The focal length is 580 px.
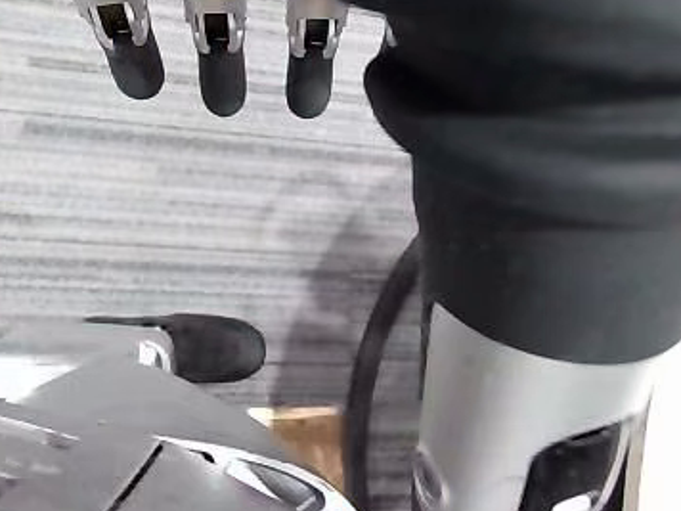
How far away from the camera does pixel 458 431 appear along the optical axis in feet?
0.291

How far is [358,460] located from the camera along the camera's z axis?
0.587 metres

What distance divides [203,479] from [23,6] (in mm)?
589

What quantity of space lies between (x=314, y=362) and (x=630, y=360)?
1.708 ft

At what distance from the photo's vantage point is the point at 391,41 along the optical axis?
7.4 centimetres

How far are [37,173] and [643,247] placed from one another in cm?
56.6

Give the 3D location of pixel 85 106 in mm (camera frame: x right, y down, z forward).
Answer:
(-251, -147, 545)

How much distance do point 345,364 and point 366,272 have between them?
0.319 feet

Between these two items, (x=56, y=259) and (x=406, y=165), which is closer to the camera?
(x=56, y=259)

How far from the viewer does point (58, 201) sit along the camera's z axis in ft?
1.732

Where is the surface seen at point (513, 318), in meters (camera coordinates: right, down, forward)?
(0.021, 0.008, 0.074)

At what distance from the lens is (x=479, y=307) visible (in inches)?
3.00

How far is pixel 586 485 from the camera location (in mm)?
89

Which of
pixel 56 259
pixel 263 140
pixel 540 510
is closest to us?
pixel 540 510

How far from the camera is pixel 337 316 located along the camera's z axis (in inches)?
23.49

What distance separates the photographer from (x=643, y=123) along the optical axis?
58 millimetres

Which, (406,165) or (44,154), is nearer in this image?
(44,154)

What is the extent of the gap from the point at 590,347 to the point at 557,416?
0.013 metres

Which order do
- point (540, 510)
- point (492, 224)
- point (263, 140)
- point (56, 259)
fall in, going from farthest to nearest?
point (263, 140), point (56, 259), point (540, 510), point (492, 224)

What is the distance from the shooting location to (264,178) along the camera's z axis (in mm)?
589

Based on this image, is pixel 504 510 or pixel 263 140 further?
pixel 263 140

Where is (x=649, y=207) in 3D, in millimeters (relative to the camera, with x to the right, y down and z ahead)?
(31, -5, 62)

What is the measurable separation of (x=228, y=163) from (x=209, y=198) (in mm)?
41
